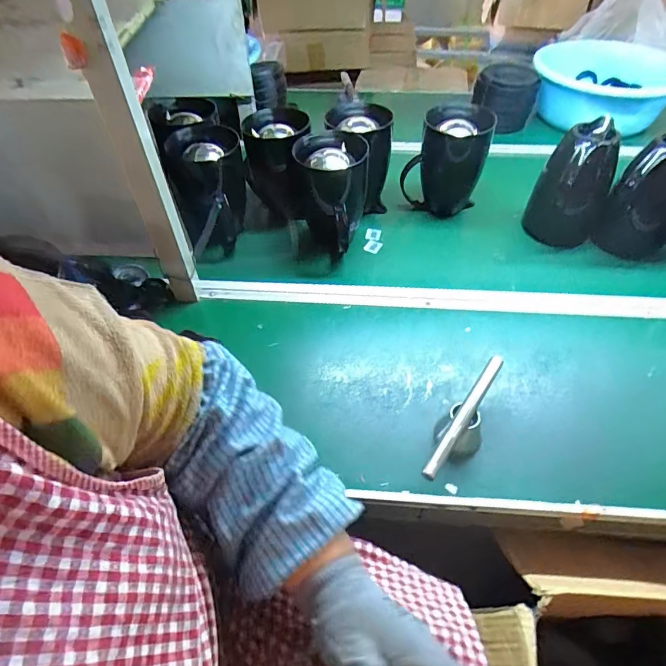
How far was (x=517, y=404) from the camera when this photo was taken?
639 mm

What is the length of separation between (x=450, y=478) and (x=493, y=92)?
99.2 cm

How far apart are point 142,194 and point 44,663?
23.57 inches

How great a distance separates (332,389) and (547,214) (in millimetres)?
529

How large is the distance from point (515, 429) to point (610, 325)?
27.9 centimetres

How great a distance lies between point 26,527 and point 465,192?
92.0 cm

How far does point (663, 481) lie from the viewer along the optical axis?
0.58 metres

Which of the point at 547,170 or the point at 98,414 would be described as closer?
the point at 98,414

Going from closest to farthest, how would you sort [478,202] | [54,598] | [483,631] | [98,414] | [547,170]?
[54,598]
[98,414]
[483,631]
[547,170]
[478,202]

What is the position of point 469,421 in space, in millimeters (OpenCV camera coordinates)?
(172, 112, 555)

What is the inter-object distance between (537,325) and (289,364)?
16.45 inches

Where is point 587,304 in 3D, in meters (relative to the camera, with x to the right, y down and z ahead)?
(0.439, -0.049, 0.759)

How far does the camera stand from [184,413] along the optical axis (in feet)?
1.10

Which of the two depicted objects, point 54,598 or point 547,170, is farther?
point 547,170

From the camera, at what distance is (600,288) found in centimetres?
82.9

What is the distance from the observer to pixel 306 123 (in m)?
0.81

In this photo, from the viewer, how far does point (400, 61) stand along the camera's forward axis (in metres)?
1.87

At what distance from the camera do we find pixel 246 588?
324mm

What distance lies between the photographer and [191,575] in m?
0.29

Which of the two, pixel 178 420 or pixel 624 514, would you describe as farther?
pixel 624 514

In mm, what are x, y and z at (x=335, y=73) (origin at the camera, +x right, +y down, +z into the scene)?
(8, -1056, 1786)

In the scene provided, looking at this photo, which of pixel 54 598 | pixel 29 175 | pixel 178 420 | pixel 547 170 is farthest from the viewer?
pixel 547 170

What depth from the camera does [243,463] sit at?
33.9 cm
